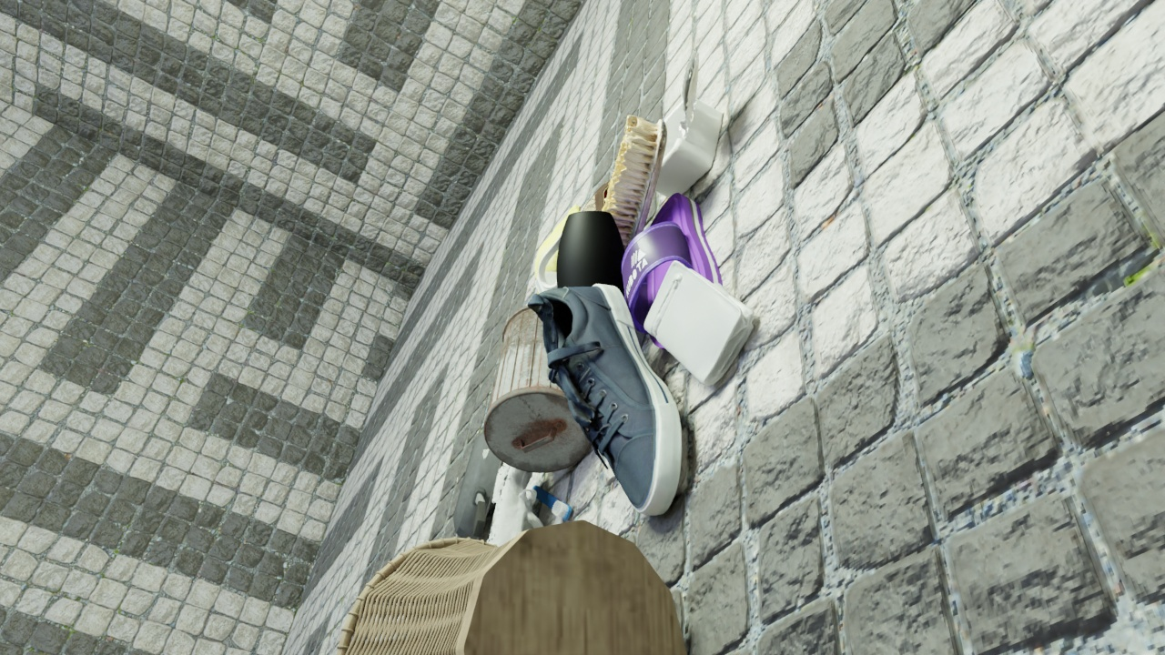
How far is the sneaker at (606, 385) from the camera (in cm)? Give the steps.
Edge pixels: (554, 287), (666, 511)
True size parallel to the image plane: about 24.8 cm
Size in pixels = sqrt((666 - 554)^2 + (511 - 287)^2) = 250 px
Focal length: about 840 px
Distance from the camera = focal length * true size / size in pixels = 840 * 24.8 / 250 = 83.3 cm
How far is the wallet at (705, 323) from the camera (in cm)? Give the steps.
Edge pixels: (659, 289), (739, 355)
True size parallel to the image plane: about 10.0 cm
Size in pixels = sqrt((739 - 659)^2 + (355 - 289)^2) = 104 px
Distance from the camera = focal length * true size / size in pixels = 840 * 10.0 / 104 = 80.8 cm
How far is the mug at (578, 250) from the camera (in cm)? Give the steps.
Edge pixels: (538, 250), (623, 250)
True size parallel to the image plane: about 10.3 cm
Size in pixels = 623 - 538 = 85 px
Distance from the camera = focal length * true size / size in pixels = 840 * 10.3 / 85 = 101.8 cm
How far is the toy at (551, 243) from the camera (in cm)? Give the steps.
Edge pixels: (569, 209), (543, 290)
True size parallel to the image plane: about 14.6 cm
Size in pixels = sqrt((569 - 543)^2 + (290 - 209)^2) = 85 px
Distance from the camera = focal length * true size / size in pixels = 840 * 14.6 / 85 = 144.3 cm
